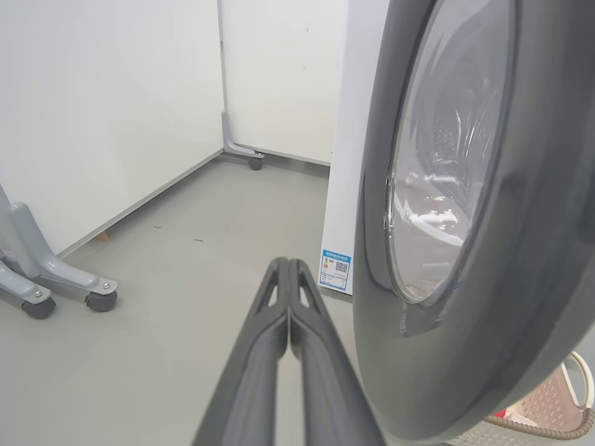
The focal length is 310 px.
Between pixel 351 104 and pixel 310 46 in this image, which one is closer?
pixel 351 104

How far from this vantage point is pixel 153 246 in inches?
31.72

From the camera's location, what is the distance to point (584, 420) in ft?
1.266

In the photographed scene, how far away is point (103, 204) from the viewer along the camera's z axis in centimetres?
81.3

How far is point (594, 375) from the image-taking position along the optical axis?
0.609m

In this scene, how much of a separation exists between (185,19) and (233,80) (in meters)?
0.275

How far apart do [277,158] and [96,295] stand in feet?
2.862

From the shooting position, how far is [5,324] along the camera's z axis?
0.566 m

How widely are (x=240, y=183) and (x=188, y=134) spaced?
246 mm

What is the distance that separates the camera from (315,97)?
3.421ft

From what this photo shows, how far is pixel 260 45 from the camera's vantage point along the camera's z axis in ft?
3.302

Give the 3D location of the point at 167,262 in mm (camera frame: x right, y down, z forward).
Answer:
(-330, 100, 760)

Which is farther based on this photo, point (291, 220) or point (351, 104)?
point (291, 220)

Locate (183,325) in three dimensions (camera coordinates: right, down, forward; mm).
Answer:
(-234, 210, 618)

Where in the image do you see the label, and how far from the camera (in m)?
[335,271], 0.690 m

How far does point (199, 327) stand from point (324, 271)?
0.294 metres

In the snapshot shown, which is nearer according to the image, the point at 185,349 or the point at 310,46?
the point at 185,349

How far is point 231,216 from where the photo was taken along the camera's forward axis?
3.110ft
